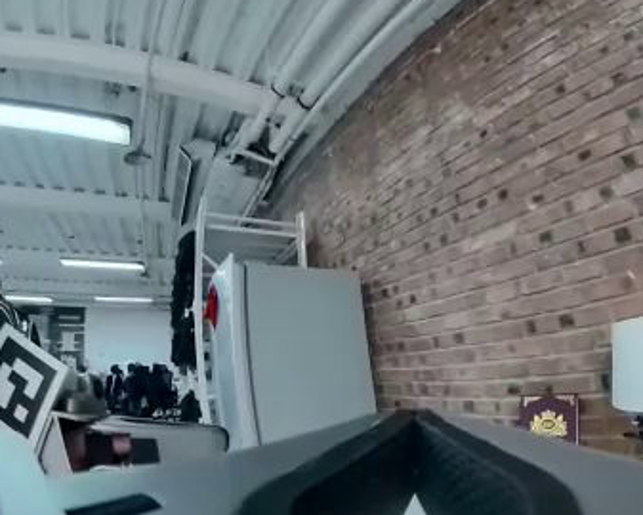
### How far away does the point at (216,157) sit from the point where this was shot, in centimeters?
224.0 centimeters

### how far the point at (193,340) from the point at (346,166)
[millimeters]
1183 millimeters

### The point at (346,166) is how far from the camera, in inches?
62.6 inches

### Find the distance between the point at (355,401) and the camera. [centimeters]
106.7 centimeters

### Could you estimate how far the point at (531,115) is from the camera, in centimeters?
66.1 centimeters

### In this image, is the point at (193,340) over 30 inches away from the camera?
yes

